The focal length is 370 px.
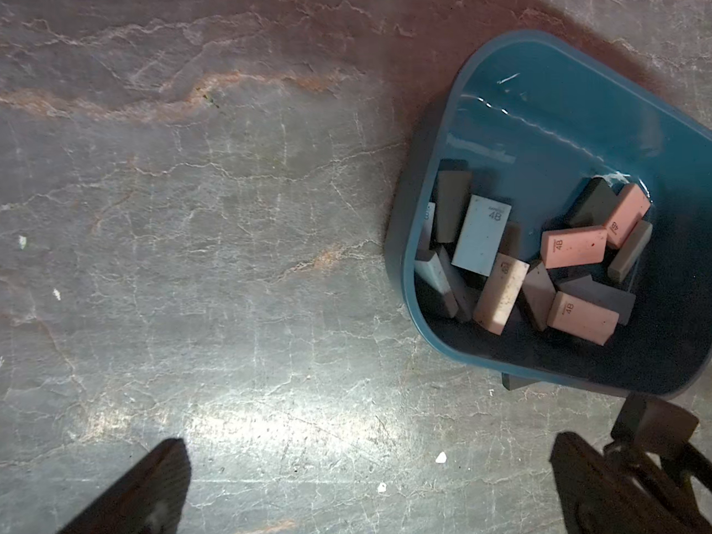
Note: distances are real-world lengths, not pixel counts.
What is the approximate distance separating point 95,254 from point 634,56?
39.0 centimetres

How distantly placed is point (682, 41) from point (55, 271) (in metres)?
0.464

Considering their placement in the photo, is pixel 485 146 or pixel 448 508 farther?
pixel 448 508

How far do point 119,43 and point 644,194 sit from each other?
37.2 centimetres

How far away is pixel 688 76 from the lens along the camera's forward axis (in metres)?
0.289

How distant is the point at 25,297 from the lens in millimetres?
199

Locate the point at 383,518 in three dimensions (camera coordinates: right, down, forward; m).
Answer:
(0.021, 0.170, 0.281)

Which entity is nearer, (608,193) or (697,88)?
(608,193)

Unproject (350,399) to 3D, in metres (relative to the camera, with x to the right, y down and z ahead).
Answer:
(-0.003, 0.083, 0.258)

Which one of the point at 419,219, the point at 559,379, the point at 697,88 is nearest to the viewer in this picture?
the point at 419,219

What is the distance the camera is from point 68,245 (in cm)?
20.0

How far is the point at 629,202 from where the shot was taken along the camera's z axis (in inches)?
10.99

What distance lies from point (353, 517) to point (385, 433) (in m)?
0.060

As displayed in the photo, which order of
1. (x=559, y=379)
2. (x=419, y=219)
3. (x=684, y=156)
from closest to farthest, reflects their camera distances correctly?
(x=419, y=219) < (x=559, y=379) < (x=684, y=156)

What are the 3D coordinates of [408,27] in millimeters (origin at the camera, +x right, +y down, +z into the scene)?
(33, -141, 224)

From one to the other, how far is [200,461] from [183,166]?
0.166m

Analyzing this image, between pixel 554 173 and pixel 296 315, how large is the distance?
0.683 ft

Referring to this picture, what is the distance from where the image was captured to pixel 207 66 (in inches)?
7.91

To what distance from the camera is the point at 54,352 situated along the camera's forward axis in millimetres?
207

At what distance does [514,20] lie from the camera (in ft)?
0.793

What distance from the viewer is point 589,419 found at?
322 mm

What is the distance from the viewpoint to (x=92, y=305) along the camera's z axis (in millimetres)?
208

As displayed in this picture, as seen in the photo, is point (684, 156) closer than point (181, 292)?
No
